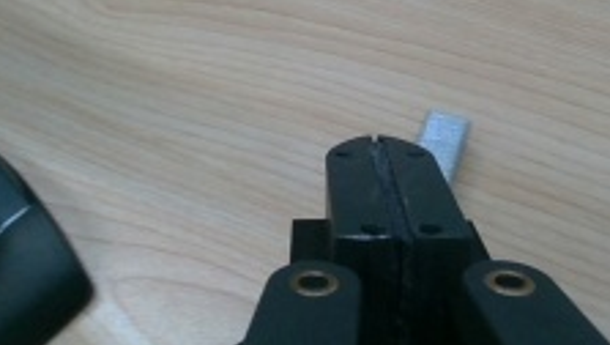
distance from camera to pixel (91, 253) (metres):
0.165
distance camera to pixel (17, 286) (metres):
0.148
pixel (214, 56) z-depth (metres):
0.213
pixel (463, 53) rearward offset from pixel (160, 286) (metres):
0.048
